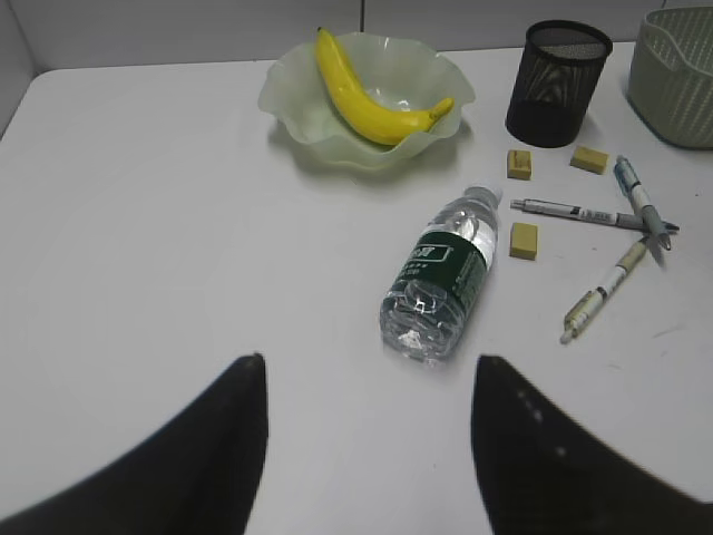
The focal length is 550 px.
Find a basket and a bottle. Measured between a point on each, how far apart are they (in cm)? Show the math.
Basket: pixel (672, 64), depth ≈ 55.5 cm
Bottle: pixel (427, 305), depth ≈ 37.4 cm
Offset in the image plane ≈ 35.0 cm
Depth offset = 55.5 − 37.4 = 18.1 cm
Straight-line distance = √(offset in the image plane² + depth offset²) = √(35.0² + 18.1²) = 39.4 cm
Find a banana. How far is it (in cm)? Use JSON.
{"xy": [382, 125], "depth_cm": 54.9}
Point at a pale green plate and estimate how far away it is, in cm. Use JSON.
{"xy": [402, 73], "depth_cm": 62.2}
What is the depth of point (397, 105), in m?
0.624
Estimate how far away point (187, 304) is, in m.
0.431
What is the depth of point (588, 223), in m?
0.502
